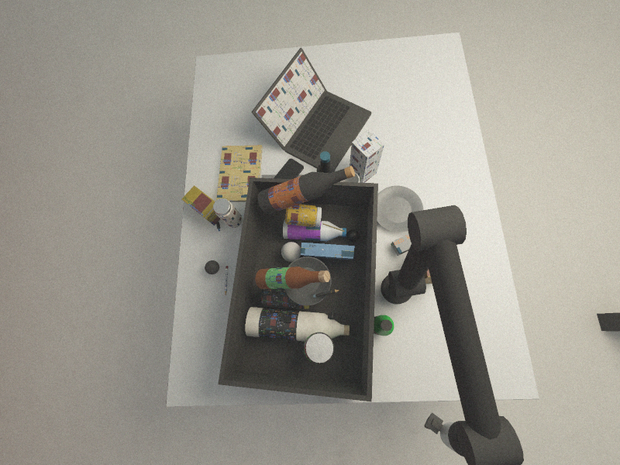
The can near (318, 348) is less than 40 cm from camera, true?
no
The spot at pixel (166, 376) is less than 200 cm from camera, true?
yes
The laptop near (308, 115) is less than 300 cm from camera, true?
yes
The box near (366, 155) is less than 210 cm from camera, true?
yes
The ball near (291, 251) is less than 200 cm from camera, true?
yes
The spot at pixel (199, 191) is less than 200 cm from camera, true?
yes
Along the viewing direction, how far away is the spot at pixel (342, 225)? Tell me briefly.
Close to 110.4 cm.
